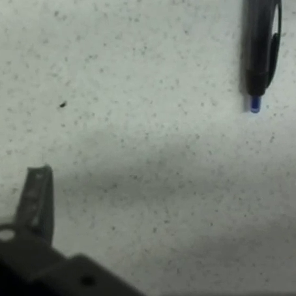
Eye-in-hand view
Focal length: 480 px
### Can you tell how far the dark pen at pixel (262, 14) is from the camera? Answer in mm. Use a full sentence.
In this image, the depth of the dark pen at pixel (262, 14) is roughly 218 millimetres.

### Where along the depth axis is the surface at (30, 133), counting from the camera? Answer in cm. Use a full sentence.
The camera sees the surface at (30, 133) at a depth of 21.6 centimetres.

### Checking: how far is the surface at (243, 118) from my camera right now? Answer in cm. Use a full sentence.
The z-distance from the camera to the surface at (243, 118) is 24.7 centimetres.

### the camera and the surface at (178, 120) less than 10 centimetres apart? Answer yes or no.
no

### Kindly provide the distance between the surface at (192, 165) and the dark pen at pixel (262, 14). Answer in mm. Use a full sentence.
In the real scene, the surface at (192, 165) and the dark pen at pixel (262, 14) are separated by 81 millimetres, point to point.

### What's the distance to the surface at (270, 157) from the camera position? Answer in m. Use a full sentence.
The surface at (270, 157) is at a depth of 0.265 metres.

